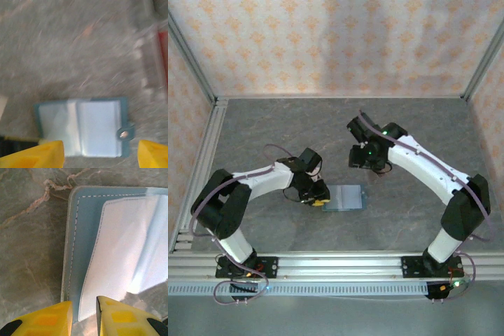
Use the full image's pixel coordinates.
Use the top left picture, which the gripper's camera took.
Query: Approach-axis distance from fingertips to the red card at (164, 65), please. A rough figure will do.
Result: ~15 cm
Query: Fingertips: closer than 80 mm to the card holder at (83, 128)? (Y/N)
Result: N
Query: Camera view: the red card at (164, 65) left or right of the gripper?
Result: right
